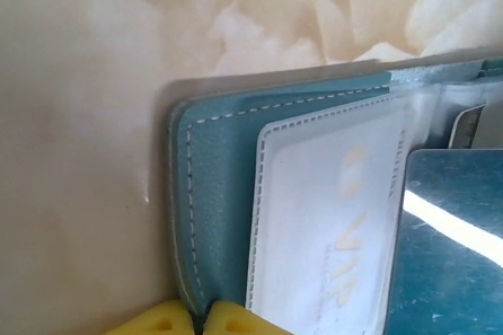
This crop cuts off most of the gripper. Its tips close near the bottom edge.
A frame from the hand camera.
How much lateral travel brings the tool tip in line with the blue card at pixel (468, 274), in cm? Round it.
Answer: That's 7 centimeters to the right.
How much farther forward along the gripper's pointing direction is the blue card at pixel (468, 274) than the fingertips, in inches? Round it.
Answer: 1 inch in the pointing direction.
